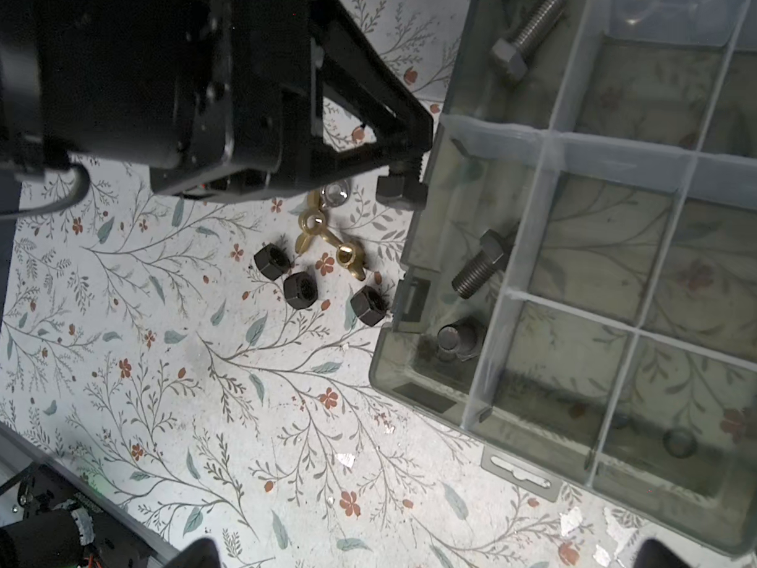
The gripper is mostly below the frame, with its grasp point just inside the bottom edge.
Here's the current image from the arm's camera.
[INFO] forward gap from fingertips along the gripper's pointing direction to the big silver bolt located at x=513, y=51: 21.6 cm
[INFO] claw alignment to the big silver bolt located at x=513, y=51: 5.1 cm right, 11.1 cm up
